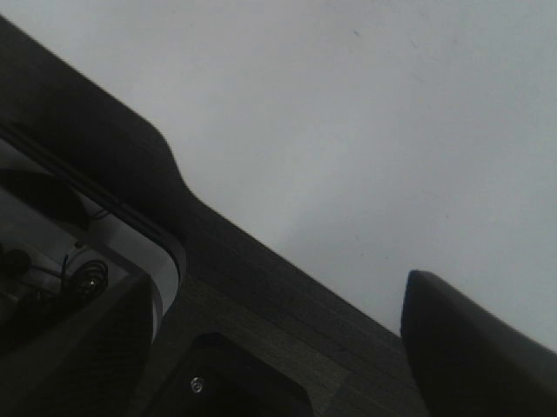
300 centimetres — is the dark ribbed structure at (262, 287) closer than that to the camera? Yes
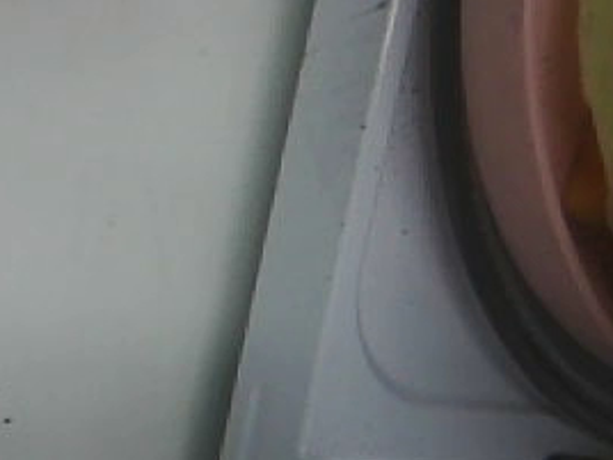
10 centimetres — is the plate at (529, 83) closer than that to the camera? No
